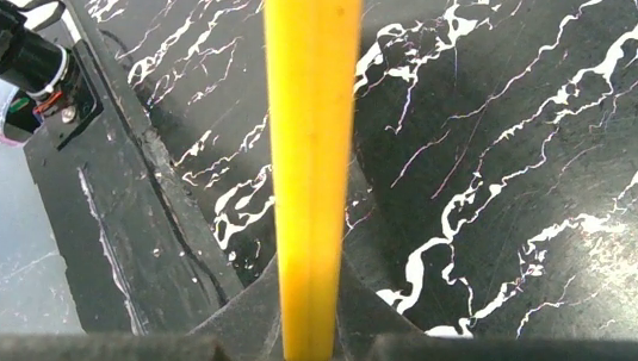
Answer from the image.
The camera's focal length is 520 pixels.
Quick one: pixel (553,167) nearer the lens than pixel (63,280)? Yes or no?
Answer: Yes
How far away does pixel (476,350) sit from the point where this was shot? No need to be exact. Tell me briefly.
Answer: Maybe 0.03 metres.
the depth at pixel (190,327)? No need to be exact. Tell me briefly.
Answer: About 0.39 metres.
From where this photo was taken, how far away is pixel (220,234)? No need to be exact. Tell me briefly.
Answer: Roughly 0.41 metres from the viewpoint.
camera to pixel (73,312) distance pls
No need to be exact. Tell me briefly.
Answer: 0.46 metres or so.
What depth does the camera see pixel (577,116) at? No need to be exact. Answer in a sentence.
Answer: The depth is 0.31 metres.
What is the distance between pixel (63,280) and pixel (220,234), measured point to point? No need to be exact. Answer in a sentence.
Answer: It's about 0.18 metres.
